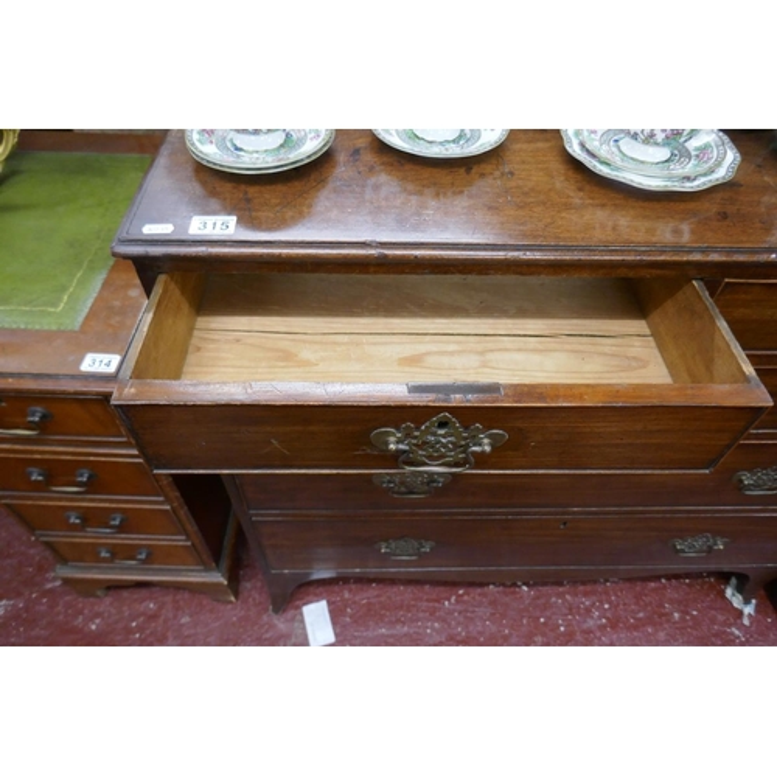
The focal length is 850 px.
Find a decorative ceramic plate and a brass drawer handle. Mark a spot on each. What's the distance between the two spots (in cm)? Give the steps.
Decorative ceramic plate: pixel (655, 181), depth ≈ 74.4 cm
Brass drawer handle: pixel (437, 443), depth ≈ 67.7 cm
Difference across the image ≈ 29.7 cm
Depth difference = 74.4 - 67.7 = 6.7 cm
Straight-line distance = sqrt(difference across the image^2 + depth difference^2) = sqrt(29.7^2 + 6.7^2) = 30.4 cm
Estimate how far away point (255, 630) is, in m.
1.069
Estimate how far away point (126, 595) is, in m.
1.101
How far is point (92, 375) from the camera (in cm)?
75.5
